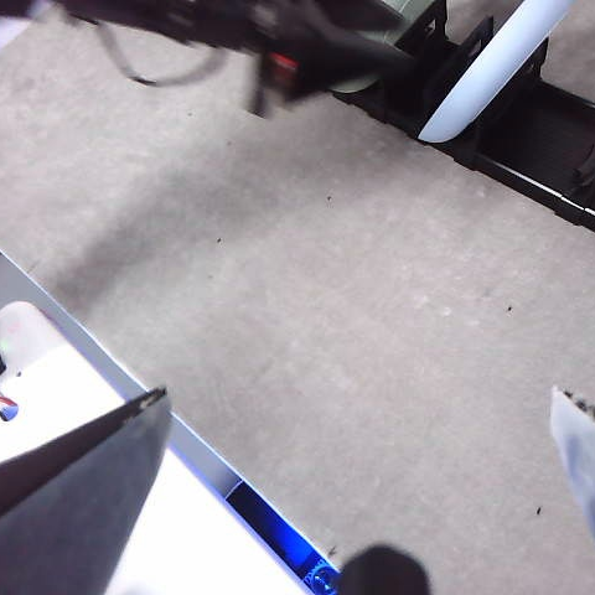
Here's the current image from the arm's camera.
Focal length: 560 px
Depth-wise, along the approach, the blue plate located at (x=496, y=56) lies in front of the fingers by 30 cm.
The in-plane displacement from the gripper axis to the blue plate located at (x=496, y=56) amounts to 8 cm right and 9 cm up.
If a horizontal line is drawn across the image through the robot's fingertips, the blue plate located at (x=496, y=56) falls above it.
